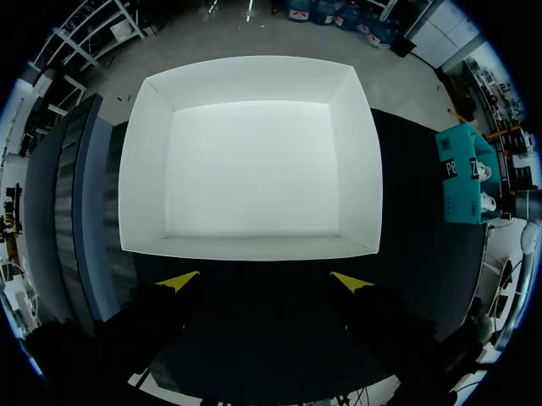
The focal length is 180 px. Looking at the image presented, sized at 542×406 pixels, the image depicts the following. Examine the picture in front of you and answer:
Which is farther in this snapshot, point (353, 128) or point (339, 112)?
point (339, 112)

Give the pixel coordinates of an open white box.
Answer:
(144, 169)

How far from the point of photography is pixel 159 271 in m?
0.339

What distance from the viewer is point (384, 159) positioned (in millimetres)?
352

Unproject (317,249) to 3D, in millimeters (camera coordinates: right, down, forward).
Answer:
(72, 61, 251)

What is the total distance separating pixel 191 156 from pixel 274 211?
0.685ft

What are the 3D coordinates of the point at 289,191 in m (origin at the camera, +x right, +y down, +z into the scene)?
(0.041, -0.031, 0.347)

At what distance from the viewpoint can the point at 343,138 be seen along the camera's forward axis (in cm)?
30.6

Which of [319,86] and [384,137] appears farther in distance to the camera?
[384,137]

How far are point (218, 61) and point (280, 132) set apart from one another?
0.632ft

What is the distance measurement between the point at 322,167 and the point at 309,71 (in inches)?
7.63

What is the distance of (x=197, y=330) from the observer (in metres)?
0.342

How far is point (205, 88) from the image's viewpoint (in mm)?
285

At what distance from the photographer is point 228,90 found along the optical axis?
304 mm

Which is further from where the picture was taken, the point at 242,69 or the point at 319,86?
the point at 319,86

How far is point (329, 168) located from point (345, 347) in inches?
18.64

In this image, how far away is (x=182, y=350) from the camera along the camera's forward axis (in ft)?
1.117

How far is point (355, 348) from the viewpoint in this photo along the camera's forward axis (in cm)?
34.5
